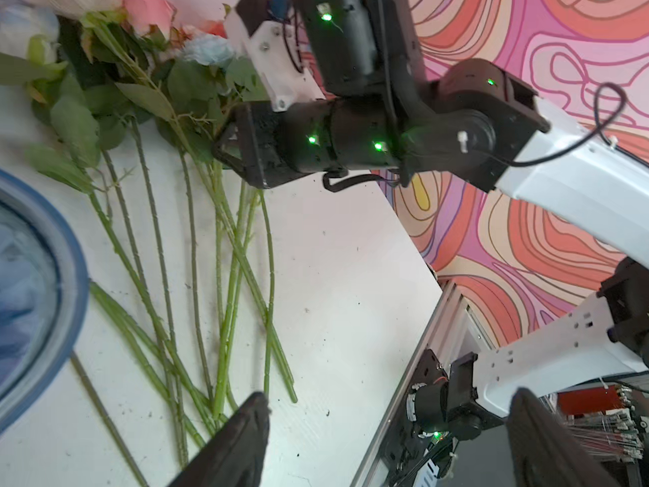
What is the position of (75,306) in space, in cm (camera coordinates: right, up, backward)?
(-8.9, -2.1, -14.5)

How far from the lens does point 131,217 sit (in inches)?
15.27

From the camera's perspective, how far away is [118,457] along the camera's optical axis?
0.320m

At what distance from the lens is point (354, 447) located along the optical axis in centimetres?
45.0

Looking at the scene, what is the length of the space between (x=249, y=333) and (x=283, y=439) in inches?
4.51

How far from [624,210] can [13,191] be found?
0.336m

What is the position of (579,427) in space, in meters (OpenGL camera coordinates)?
(0.635, -0.428, -0.758)

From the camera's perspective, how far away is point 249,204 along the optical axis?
0.477m

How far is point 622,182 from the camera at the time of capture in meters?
0.199

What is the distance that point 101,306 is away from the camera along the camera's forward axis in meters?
0.341

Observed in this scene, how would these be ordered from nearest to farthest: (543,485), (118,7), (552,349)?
1. (543,485)
2. (552,349)
3. (118,7)

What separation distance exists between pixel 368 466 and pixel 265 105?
0.425 metres

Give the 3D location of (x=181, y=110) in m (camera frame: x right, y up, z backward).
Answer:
(-0.159, 0.145, -0.418)

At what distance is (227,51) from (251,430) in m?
0.425

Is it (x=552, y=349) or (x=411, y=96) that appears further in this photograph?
(x=552, y=349)

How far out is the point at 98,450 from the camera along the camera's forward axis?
31.4cm

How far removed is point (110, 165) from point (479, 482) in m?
0.690

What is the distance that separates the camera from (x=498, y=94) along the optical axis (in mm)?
195

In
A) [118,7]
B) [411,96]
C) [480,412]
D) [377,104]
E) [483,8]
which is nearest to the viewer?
[411,96]

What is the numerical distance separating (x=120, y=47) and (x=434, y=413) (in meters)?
0.562

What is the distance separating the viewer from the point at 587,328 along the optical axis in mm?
307

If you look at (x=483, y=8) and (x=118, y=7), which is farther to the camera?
(x=483, y=8)

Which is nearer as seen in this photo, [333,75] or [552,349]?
[333,75]
